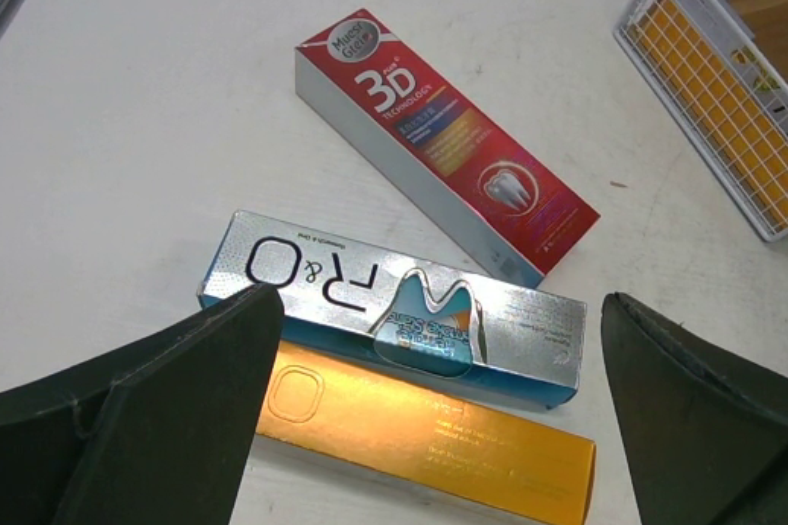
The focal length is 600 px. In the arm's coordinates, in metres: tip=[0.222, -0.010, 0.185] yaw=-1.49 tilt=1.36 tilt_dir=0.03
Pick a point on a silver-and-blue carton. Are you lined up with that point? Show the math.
Silver-and-blue carton: pixel (359, 300)
Where the gripper would land, going straight down: (386, 403)
Offset right in the picture ≈ -0.015 m
Offset up in the picture ≈ 0.049 m
Picture right, in the arm's axes = (cos(yaw), sin(yaw)) = (cos(-1.49), sin(-1.49)) = (0.081, -0.997)
Picture up, in the arm's axes = (-sin(yaw), cos(yaw)) = (0.997, 0.081)
Move = offset right · picture right + offset up · picture up = -0.015 · (0.081, -0.997) + 0.049 · (0.997, 0.081) = (0.048, 0.019) m
Target = tip + move = (0.222, -0.010) + (0.048, 0.019) = (0.270, 0.009) m
Length of the move = √(0.048² + 0.019²) = 0.052 m
Lined up (within 0.02 m)? 0.052 ≥ 0.02, so no
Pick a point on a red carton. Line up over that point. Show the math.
Red carton: pixel (443, 152)
Where the gripper would land, going straight down: (386, 403)
Offset right in the picture ≈ 0.023 m
Offset up in the picture ≈ 0.140 m
Picture right, in the arm's axes = (cos(yaw), sin(yaw)) = (cos(-1.49), sin(-1.49)) = (0.081, -0.997)
Picture up, in the arm's axes = (-sin(yaw), cos(yaw)) = (0.997, 0.081)
Move = offset right · picture right + offset up · picture up = 0.023 · (0.081, -0.997) + 0.140 · (0.997, 0.081) = (0.141, -0.012) m
Target = tip + move = (0.222, -0.010) + (0.141, -0.012) = (0.363, -0.022) m
Length of the move = √(0.141² + (-0.012)²) = 0.142 m
Lined up before moving (within 0.02 m)? 0.142 ≥ 0.02, so no
